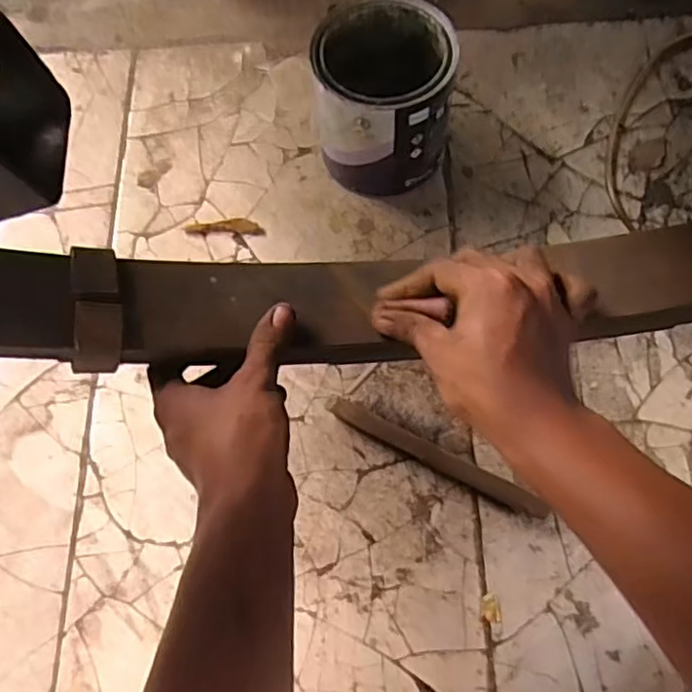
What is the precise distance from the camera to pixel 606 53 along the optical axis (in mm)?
806

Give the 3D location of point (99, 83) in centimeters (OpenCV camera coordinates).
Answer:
(-32.1, -34.2, 84.4)

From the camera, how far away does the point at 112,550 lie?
64.2 centimetres

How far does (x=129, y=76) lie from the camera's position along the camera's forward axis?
849 mm

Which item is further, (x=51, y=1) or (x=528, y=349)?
(x=51, y=1)

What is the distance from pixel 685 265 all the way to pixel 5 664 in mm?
673

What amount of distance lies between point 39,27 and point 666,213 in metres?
0.84

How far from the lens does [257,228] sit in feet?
2.48

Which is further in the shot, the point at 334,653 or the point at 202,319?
the point at 334,653

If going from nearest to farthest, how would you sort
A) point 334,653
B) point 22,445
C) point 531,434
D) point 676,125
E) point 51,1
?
point 531,434, point 334,653, point 22,445, point 676,125, point 51,1

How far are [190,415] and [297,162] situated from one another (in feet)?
1.64

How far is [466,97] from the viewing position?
807mm

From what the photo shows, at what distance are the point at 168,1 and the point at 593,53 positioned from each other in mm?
571

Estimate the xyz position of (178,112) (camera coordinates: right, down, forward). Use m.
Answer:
(-0.212, -0.297, 0.821)

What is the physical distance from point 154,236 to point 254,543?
1.771ft

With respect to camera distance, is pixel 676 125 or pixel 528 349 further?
pixel 676 125

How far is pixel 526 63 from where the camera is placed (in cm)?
81.9

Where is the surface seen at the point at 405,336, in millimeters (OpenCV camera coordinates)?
(38, -6, 410)

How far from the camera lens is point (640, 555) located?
0.30 meters

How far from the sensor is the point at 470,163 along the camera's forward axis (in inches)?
30.36

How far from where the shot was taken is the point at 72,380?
0.70 m

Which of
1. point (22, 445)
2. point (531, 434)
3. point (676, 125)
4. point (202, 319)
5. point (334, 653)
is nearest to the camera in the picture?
point (531, 434)

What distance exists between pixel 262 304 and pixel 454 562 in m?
0.34
